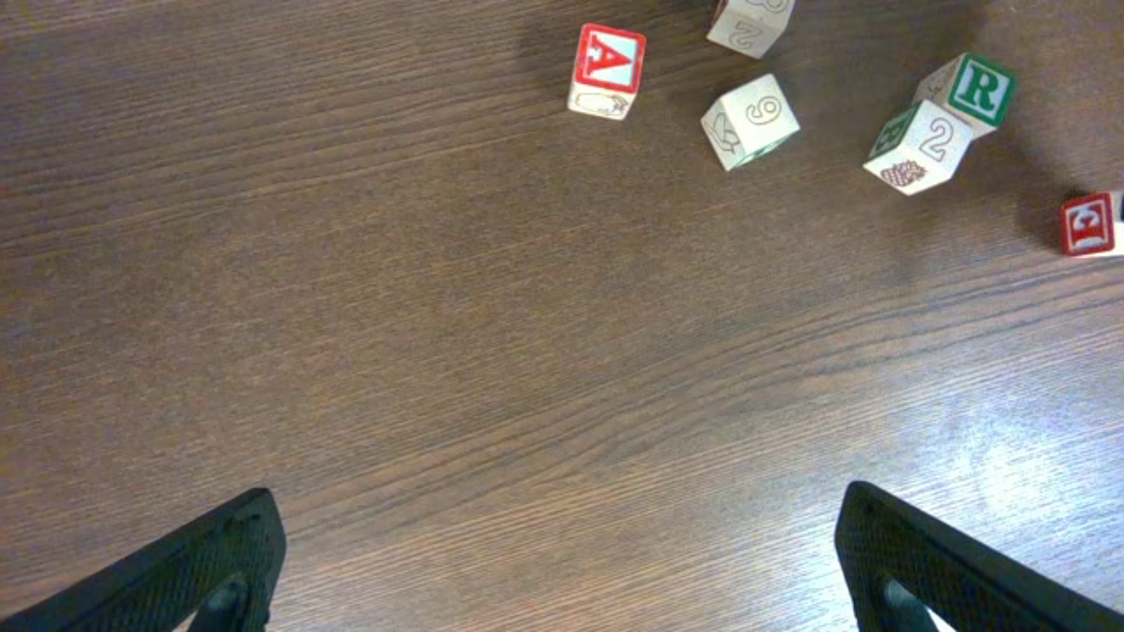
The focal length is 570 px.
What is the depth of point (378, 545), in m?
0.271
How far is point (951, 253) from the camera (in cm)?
30.4
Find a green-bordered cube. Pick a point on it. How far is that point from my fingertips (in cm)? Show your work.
Where the fingertips would meet: pixel (558, 518), depth: about 9.5 cm
Green-bordered cube: pixel (970, 86), depth: about 27.7 cm
Ahead = object depth - fingertip depth = 27.7 - 9.5 = 18.2 cm
Right of the fingertips: about 20.0 cm
Down from the fingertips: about -14.7 cm
Distance = sqrt(ahead^2 + right^2 + down^2) = sqrt(18.2^2 + 20.0^2 + (-14.7)^2) = 30.8 cm
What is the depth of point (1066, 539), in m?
0.301
